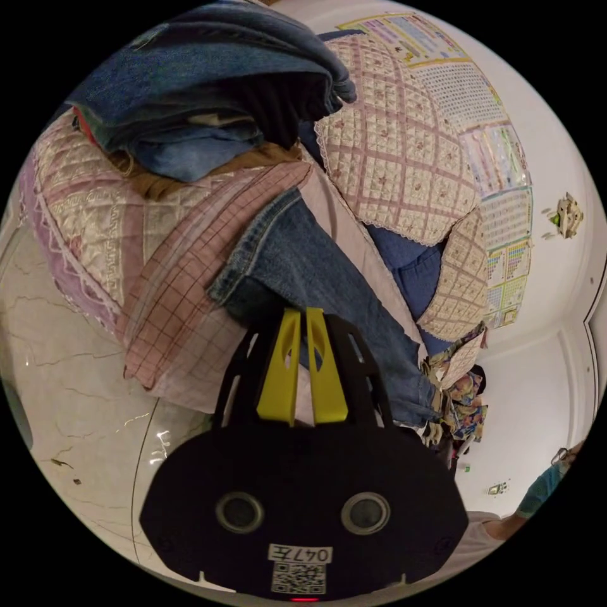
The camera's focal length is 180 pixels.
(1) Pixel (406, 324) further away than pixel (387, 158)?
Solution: Yes
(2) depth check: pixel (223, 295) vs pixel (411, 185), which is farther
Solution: Pixel (411, 185)
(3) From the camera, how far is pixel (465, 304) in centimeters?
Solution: 101.8 cm
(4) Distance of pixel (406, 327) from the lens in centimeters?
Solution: 88.1 cm
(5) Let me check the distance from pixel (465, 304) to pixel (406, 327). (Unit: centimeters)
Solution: 68.2 cm
